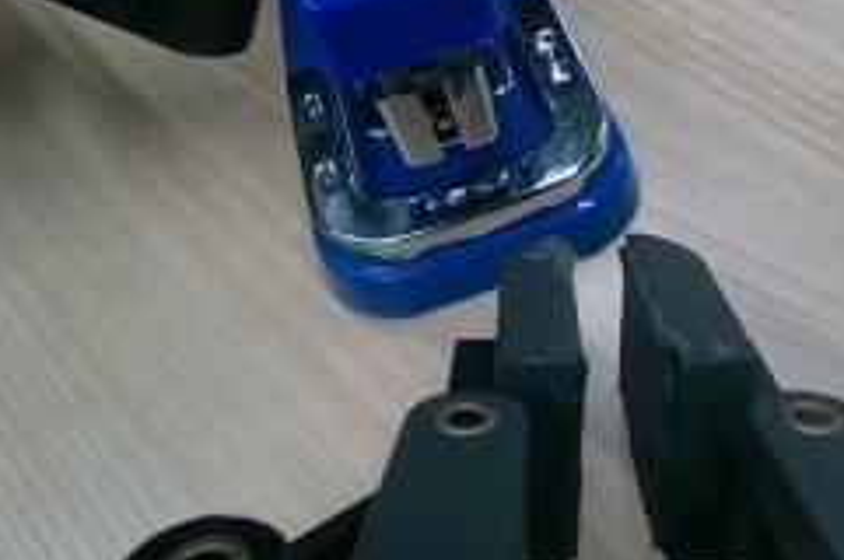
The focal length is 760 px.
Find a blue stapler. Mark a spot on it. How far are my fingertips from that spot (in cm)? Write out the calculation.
Where the fingertips would meet: at (594, 306), depth ~ 11.2 cm
Blue stapler: at (439, 187), depth ~ 12.6 cm
Forward = object depth - fingertip depth = 12.6 - 11.2 = 1.4 cm
Right of the fingertips ~ -2.5 cm
Down from the fingertips ~ -1.9 cm
Straight-line distance = sqrt(forward**2 + right**2 + down**2) = sqrt(1.4**2 + (-2.5)**2 + (-1.9)**2) = 3.4 cm
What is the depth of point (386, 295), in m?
0.129
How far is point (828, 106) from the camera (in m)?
0.143
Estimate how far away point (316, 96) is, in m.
0.142
